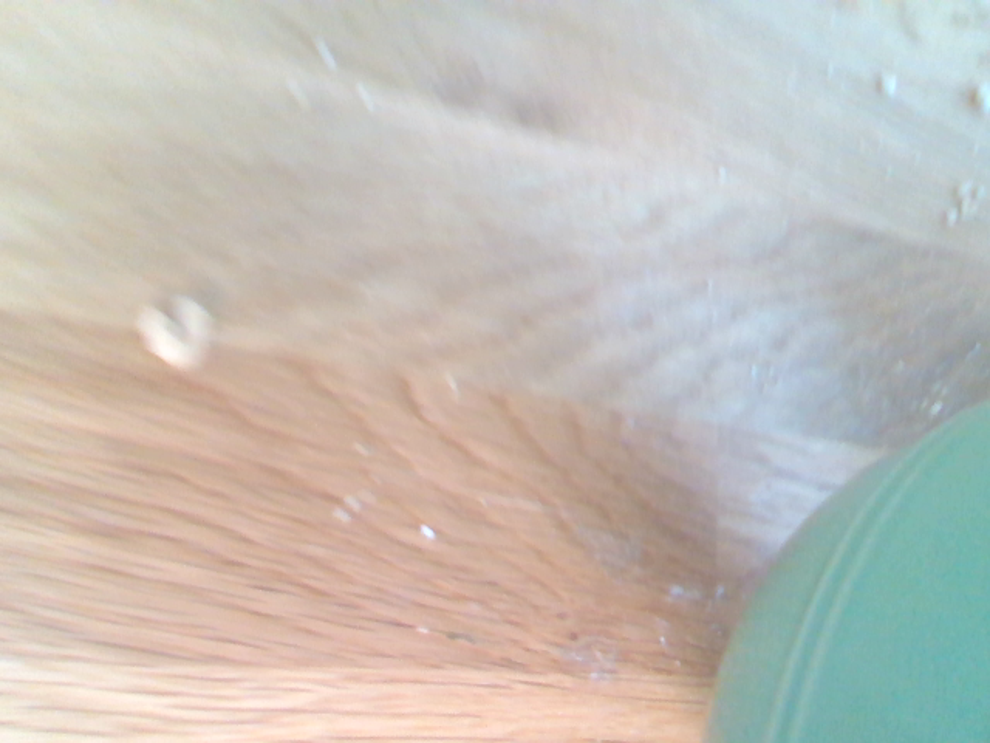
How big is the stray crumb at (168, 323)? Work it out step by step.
Physical span ≈ 1.1 cm
Edges: (145, 308), (207, 349)
Apparent span = √((207 − 145)² + (349 − 308)²) = 74 px
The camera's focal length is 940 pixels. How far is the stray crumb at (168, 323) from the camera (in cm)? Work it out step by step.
Distance from the camera = focal length × physical span / apparent span = 940 × 1.1 / 74 = 14.0 cm
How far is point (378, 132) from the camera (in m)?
0.16
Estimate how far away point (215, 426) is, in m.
0.15
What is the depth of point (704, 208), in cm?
19.1
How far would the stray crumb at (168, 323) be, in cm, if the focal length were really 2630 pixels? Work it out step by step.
Distance from the camera = focal length × physical span / apparent span = 2630 × 1.1 / 74 = 39.1 cm
